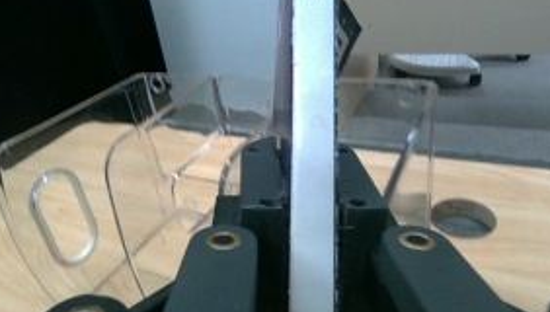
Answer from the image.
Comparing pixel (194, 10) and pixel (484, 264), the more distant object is pixel (194, 10).
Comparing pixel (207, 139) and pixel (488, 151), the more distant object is pixel (488, 151).
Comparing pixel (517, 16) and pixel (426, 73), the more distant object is pixel (426, 73).
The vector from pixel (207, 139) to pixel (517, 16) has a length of 1.21 metres.
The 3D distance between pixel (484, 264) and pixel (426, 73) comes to 1.69 metres.
